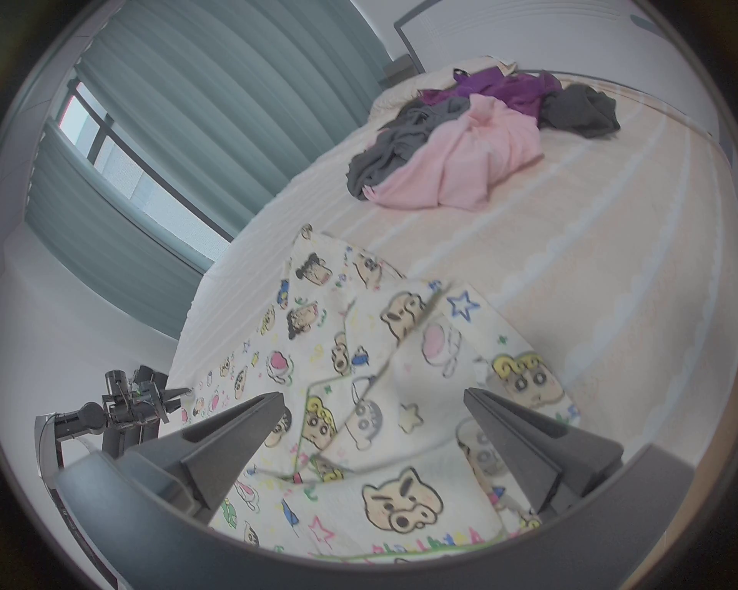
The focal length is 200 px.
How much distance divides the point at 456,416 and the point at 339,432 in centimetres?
10.4

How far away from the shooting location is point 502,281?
0.489 ft

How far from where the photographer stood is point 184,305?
5.483 ft

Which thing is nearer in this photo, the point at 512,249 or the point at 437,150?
the point at 512,249

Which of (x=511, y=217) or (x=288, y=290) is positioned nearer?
(x=511, y=217)

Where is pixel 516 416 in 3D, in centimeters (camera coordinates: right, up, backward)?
(5.3, -4.3, -5.4)

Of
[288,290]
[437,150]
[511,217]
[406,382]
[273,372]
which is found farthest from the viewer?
[288,290]

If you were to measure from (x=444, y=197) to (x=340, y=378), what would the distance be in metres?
0.236

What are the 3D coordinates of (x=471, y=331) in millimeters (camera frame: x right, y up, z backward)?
(80, -29, -143)

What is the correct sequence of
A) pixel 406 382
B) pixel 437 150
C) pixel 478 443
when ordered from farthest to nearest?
pixel 437 150, pixel 406 382, pixel 478 443

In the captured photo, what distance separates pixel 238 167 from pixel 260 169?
0.167 metres

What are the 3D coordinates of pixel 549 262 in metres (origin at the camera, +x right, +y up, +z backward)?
(0.154, 0.028, -0.130)

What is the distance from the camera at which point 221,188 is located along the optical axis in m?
1.152

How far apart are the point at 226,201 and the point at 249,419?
1.740 meters

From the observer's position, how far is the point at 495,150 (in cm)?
17.2

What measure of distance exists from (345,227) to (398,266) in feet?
0.515

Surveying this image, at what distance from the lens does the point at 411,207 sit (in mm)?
252

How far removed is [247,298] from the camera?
42.5 centimetres

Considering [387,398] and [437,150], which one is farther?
[437,150]

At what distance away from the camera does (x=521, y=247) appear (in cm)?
15.1

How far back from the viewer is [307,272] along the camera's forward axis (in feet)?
0.907

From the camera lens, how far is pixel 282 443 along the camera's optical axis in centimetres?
16.8

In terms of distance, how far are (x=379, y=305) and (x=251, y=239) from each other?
779 millimetres
